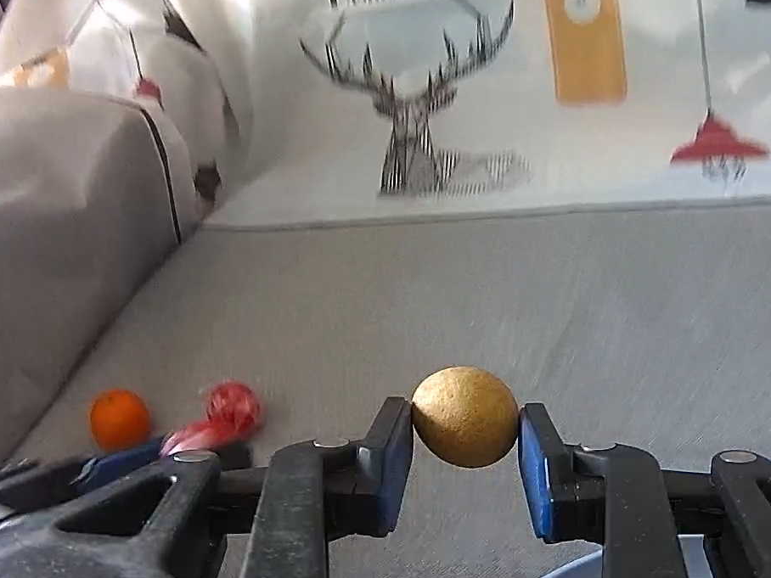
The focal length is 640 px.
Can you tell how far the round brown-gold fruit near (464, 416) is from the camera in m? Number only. 0.128
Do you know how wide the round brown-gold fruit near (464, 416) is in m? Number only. 0.022
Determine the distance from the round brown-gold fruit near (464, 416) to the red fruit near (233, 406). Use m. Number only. 0.242
